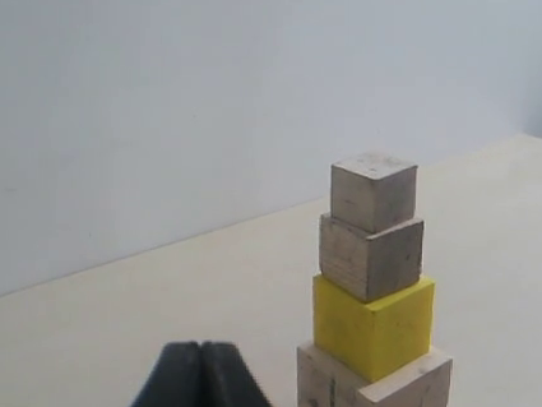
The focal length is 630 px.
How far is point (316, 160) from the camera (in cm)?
89.3
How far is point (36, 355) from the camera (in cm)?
63.1
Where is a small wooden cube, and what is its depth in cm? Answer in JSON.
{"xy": [373, 185], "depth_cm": 39.2}
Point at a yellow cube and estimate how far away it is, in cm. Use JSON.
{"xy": [378, 336], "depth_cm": 42.7}
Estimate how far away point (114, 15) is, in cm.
68.2
